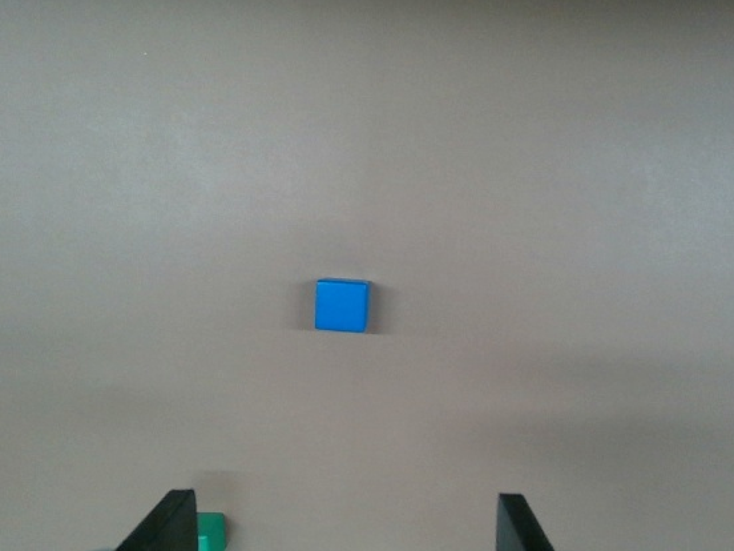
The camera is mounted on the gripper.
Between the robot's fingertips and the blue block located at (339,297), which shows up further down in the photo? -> The robot's fingertips.
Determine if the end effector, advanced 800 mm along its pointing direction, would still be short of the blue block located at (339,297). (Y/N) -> N.
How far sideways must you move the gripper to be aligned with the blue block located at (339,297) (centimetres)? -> 3.2 left
